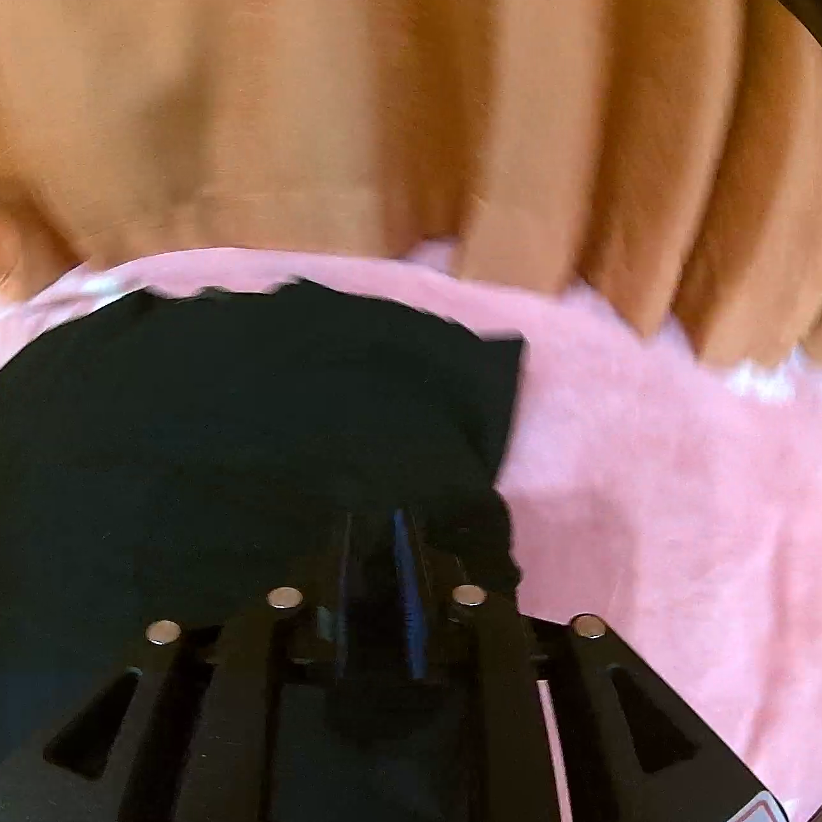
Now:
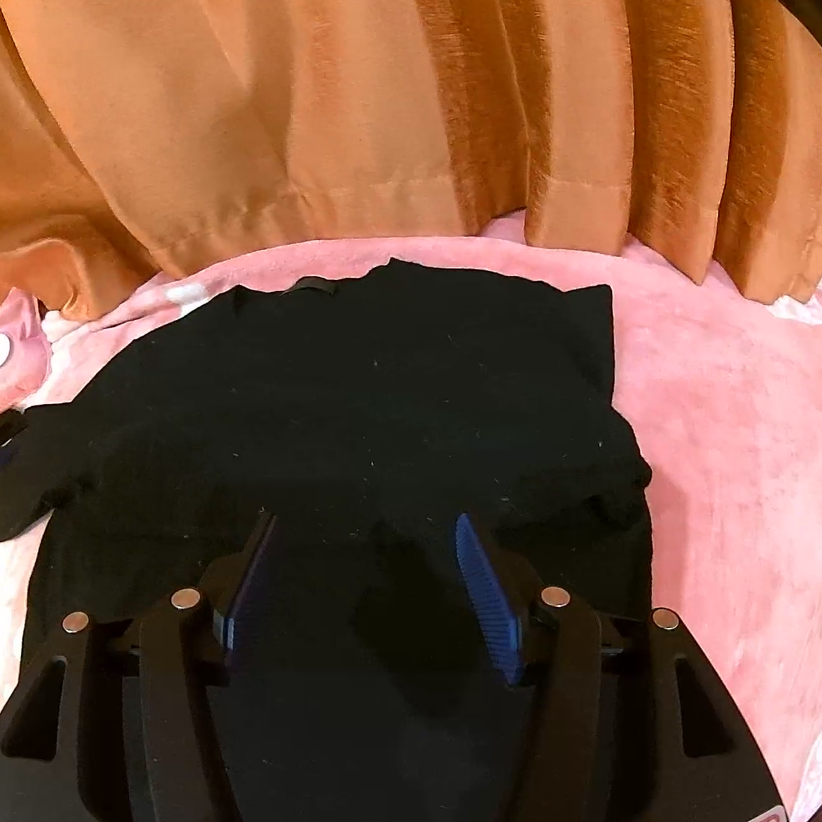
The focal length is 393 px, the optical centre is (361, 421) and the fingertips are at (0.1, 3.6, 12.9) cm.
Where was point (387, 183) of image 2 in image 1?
[308, 193]
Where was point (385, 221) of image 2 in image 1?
[303, 235]
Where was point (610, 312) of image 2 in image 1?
[518, 369]
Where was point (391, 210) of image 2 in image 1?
[310, 223]
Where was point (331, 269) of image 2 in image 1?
[239, 281]
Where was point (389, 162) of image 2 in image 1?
[313, 171]
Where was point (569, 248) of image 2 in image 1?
[500, 284]
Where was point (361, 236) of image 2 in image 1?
[278, 249]
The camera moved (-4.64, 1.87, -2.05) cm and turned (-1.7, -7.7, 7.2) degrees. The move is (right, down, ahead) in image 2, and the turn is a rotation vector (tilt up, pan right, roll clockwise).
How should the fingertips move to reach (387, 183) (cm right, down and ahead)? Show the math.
In image 1: (308, 193)
Lens distortion: too large to triangulate
Depth ≈ 27.1 cm
Right of the camera ≈ 2.0 cm
Down from the camera ≈ -18.9 cm
From the fingertips = (right, down, depth) - fingertips = (2.0, -18.9, 27.1) - (0.1, 3.6, 12.9) = (1.9, -22.5, 14.2) cm
Between the fingers? no
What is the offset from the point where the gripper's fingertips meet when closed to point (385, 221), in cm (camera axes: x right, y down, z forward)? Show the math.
In image 1: (303, 235)
Lens distortion: too large to triangulate
Depth ≈ 29.5 cm
Right of the camera ≈ 2.0 cm
Down from the camera ≈ -16.5 cm
From the fingertips = (right, down, depth) - fingertips = (2.0, -16.5, 29.5) - (0.1, 3.6, 12.9) = (1.9, -20.1, 16.6) cm
Between the fingers? no
